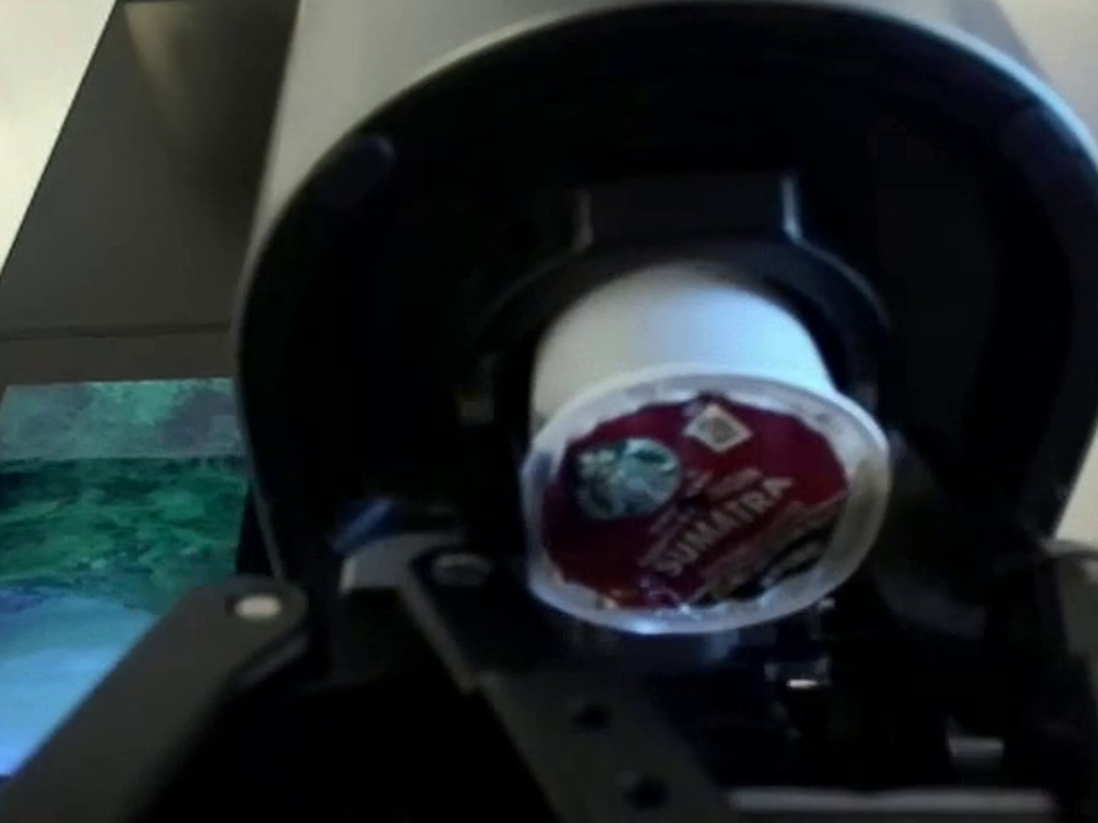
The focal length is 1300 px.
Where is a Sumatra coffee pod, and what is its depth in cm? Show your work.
Pixel: (708, 473)
Edge pixels: (705, 267), (705, 631)
Apparent size = 631 − 267 = 364 px
Actual size ≈ 4.5 cm
Depth = focal length × actual size / apparent size = 1300 × 4.5 / 364 = 16.1 cm
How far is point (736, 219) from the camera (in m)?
0.156
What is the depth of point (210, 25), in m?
0.391
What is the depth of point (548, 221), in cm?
16.0
